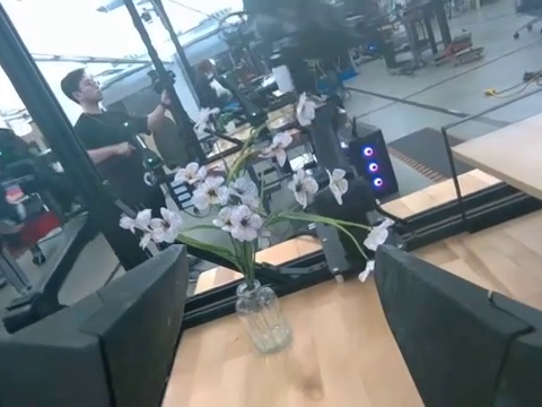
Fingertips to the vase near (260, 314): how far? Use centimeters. My estimate: 43.4 cm.
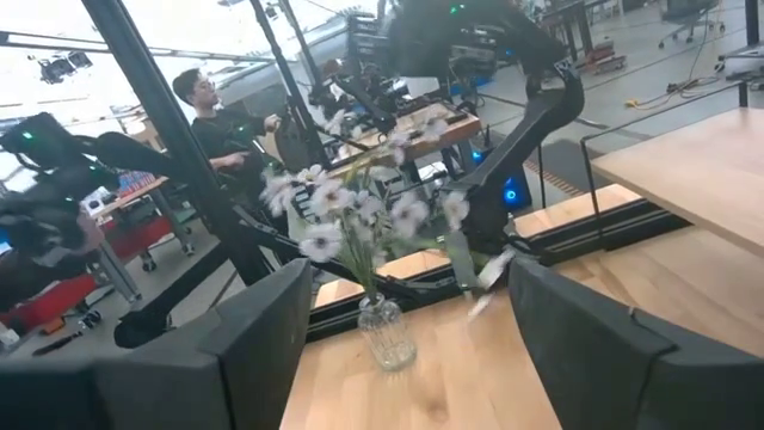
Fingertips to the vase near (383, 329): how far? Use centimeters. My estimate: 43.7 cm.
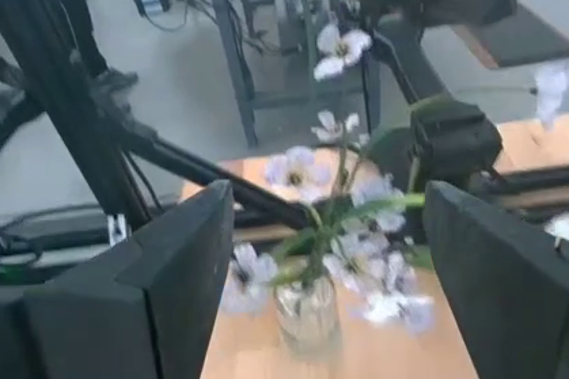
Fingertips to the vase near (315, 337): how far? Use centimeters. My estimate: 38.9 cm.
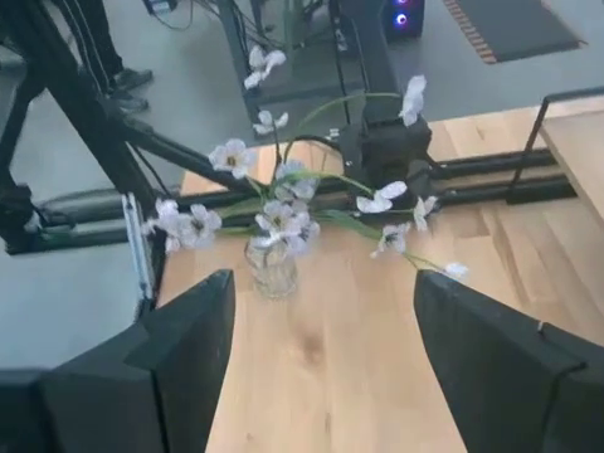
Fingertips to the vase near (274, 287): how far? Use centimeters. My estimate: 44.4 cm.
